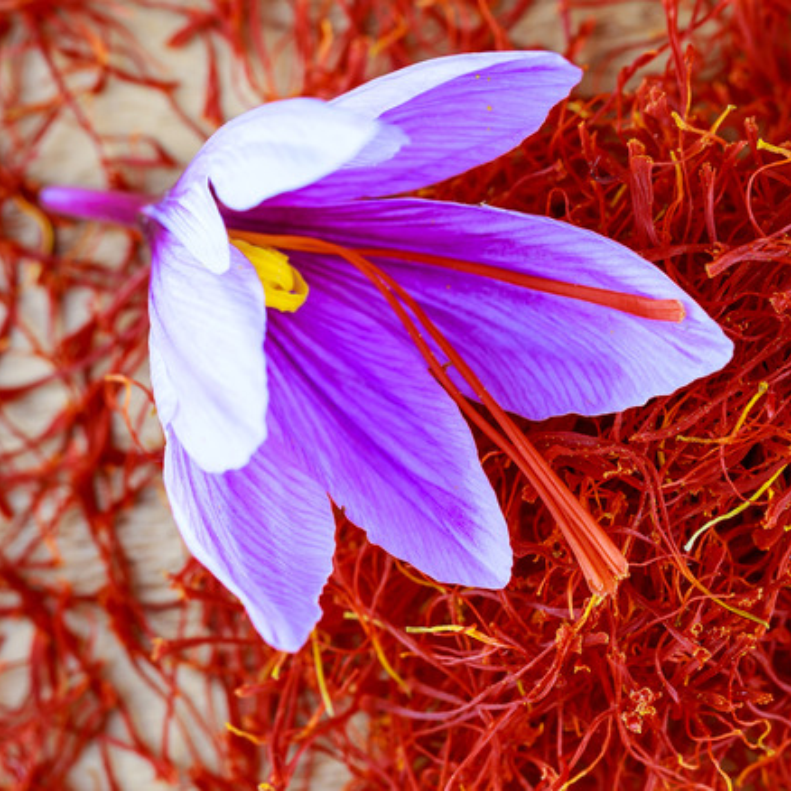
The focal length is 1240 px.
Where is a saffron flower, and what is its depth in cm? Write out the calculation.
Pixel: (378, 329)
Edge pixels: (177, 508), (578, 74)
Size in pixels = sqrt((578 - 177)**2 + (508 - 74)**2) = 591 px
True size ~ 3.6 cm
Distance = focal length * true size / size in pixels = 1240 * 3.6 / 591 = 7.6 cm
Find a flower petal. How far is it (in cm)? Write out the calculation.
Pixel: (519, 318)
Edge pixels: (259, 210), (710, 372)
Size in pixels = sqrt((710 - 259)**2 + (372 - 210)**2) = 479 px
True size ~ 3.0 cm
Distance = focal length * true size / size in pixels = 1240 * 3.0 / 479 = 7.8 cm
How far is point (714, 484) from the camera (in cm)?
8.2
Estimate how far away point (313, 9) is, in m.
0.103
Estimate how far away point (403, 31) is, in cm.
10.0
